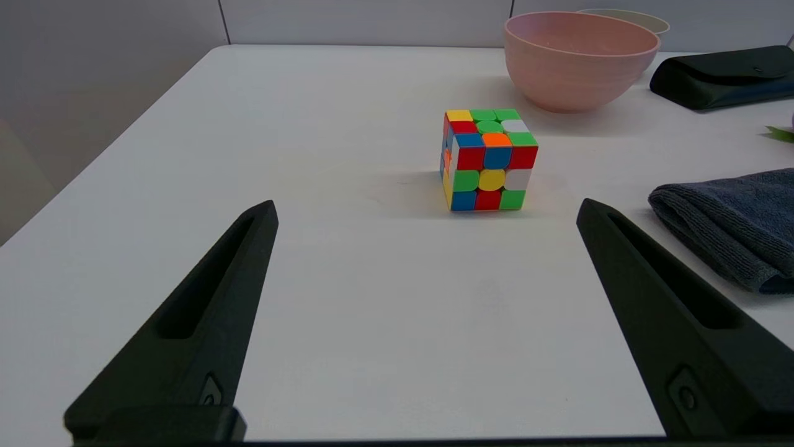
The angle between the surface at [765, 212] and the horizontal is 12°.
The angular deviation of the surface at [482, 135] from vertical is 90°.
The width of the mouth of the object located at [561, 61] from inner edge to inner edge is 13.7 centimetres.
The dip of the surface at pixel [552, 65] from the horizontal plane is 77°.
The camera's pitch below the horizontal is 41°.
